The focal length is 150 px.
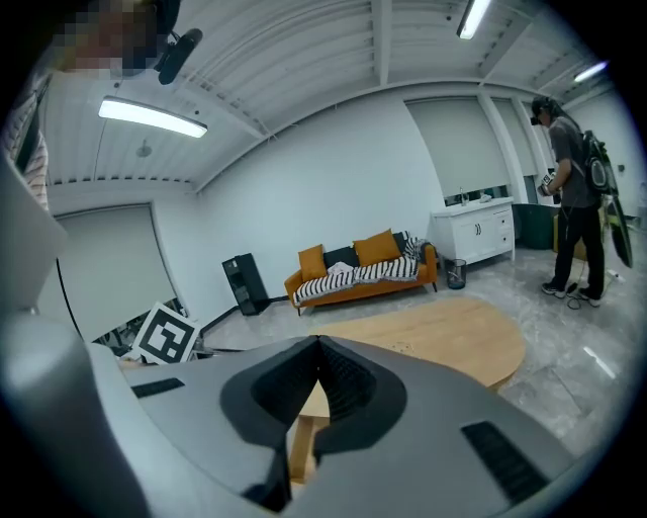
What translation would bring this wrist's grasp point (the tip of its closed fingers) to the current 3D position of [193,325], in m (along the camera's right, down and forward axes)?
(-0.143, 0.023, 0.038)

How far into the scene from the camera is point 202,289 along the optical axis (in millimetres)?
2435

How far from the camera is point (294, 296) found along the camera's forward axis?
5.987 feet

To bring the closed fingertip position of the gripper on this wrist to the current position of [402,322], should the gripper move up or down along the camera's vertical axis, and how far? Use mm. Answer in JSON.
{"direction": "down", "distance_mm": 226}

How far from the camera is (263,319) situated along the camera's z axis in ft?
7.378

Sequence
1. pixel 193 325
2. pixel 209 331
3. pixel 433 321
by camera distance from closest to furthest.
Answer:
pixel 193 325, pixel 433 321, pixel 209 331

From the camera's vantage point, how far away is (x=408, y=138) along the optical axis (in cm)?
157.3

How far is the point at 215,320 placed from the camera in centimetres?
251.0

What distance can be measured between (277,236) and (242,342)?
1650 millimetres

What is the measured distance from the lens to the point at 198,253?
249.0 cm

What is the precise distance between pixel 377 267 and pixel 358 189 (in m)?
1.097

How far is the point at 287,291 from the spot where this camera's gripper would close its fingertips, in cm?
181.9

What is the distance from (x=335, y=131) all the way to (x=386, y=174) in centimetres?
97.7

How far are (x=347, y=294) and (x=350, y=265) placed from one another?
0.563m

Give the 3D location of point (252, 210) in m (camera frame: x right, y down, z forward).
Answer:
(-1.147, -0.873, 2.423)

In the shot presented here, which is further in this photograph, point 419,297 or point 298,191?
point 298,191

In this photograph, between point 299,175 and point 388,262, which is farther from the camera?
point 299,175

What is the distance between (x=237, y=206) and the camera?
2.479 m

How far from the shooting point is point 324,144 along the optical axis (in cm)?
188.2

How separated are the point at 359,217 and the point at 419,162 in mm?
1142

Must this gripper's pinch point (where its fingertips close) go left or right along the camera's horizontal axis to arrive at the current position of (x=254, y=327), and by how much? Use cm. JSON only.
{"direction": "left", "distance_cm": 95.4}

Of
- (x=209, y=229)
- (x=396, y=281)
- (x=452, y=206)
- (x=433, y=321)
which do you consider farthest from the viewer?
(x=209, y=229)

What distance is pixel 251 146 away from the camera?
1.984m

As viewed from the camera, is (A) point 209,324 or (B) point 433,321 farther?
(A) point 209,324

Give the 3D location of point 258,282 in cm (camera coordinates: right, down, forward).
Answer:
(-110.2, 37.8, 264.1)

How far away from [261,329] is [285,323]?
378 millimetres

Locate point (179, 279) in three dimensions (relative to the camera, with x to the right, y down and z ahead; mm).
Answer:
(-2400, 306, 2074)
